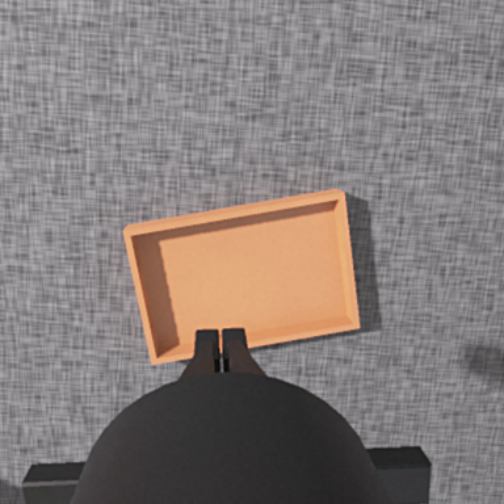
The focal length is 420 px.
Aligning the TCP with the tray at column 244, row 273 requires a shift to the right.
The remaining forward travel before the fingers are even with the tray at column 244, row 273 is 12.2 cm.
